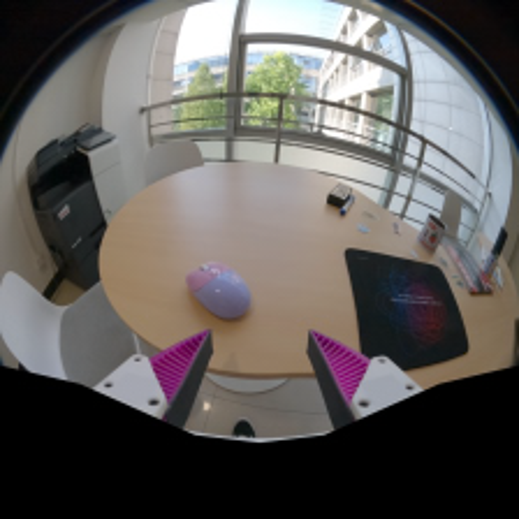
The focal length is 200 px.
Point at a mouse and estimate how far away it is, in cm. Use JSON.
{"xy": [221, 290], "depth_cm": 24.4}
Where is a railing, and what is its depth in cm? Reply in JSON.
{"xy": [376, 142], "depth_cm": 128.6}
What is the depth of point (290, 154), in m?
1.528
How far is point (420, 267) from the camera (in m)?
0.348
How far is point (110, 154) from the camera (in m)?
0.861
